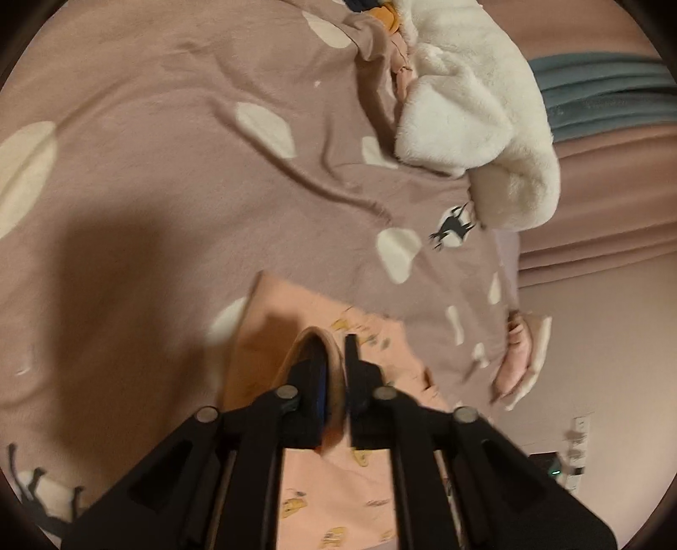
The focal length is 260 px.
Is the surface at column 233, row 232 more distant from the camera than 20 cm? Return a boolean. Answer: false
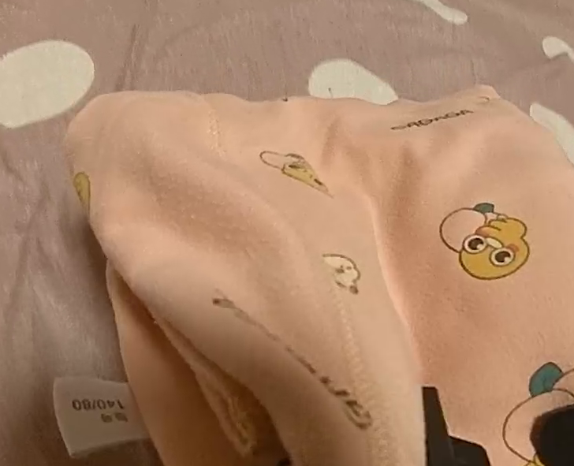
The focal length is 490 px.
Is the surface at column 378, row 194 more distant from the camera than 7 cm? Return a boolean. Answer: true
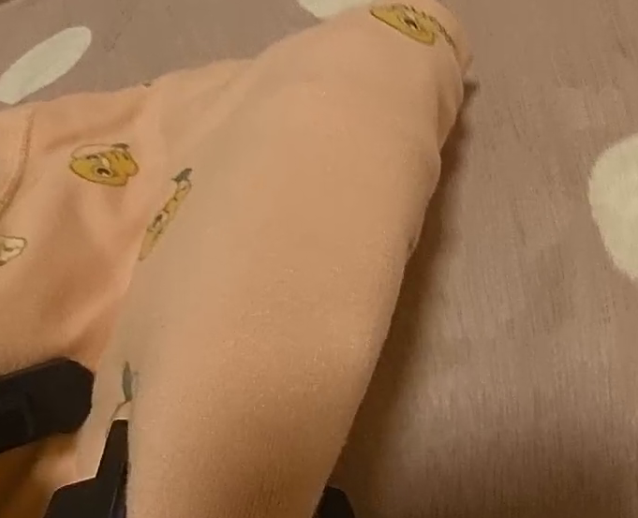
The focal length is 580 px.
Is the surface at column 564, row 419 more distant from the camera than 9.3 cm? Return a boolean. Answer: true
